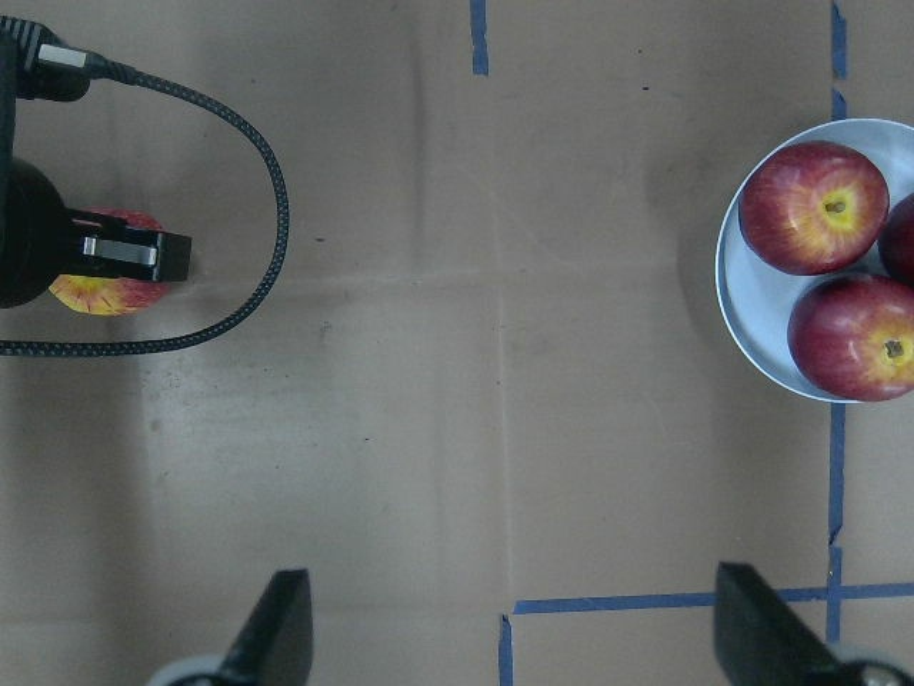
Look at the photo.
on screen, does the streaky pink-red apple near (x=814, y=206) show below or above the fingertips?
above
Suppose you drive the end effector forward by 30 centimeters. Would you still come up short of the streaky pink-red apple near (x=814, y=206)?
nope
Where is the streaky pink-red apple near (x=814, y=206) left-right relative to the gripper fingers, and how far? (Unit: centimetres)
18.5 centimeters to the right
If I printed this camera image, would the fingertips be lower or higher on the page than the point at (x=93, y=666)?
higher
